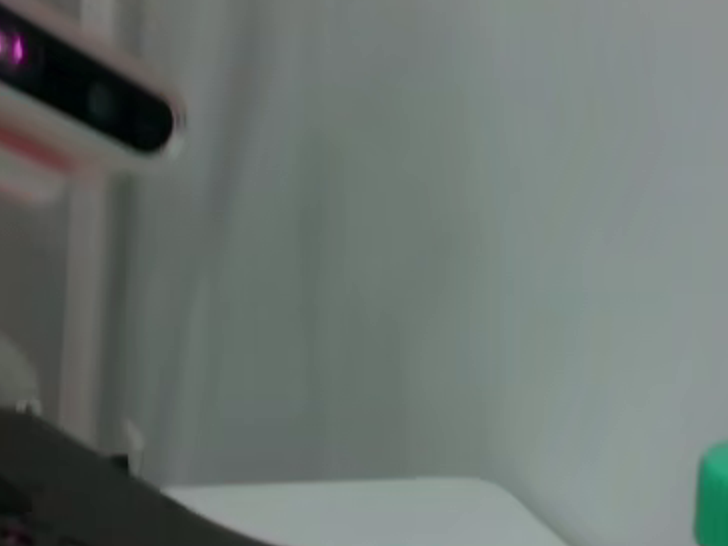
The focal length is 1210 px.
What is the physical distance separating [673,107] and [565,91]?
0.098 metres

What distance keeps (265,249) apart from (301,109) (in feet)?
0.468

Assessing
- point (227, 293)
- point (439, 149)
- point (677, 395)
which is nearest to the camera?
point (677, 395)

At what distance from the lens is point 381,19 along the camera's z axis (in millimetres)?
918

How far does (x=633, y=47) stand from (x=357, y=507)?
0.292 metres

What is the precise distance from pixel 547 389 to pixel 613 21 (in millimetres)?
213

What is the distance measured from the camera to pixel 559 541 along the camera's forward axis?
0.684m

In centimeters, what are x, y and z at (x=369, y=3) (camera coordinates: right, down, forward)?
(0.4, -20.3, 93.4)

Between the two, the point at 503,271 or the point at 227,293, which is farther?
the point at 227,293

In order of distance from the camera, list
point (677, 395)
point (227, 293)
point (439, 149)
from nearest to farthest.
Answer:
point (677, 395) < point (439, 149) < point (227, 293)

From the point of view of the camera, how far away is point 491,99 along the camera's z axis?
0.780 metres

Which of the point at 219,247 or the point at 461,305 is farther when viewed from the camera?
the point at 219,247

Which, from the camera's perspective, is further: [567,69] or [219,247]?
[219,247]

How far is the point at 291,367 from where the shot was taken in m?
1.059

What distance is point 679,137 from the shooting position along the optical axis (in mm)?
619

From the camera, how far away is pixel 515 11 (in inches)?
29.93

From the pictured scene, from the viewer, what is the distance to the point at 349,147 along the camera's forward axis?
37.86 inches

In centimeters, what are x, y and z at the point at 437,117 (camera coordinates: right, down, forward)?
(5.0, -10.7, 83.9)

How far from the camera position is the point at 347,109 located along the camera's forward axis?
96.2cm

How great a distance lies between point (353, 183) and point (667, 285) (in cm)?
38.0

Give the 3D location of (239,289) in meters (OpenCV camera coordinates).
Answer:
(-0.120, 0.016, 1.170)

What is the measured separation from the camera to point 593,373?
674mm

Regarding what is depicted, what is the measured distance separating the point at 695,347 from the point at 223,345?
683 mm
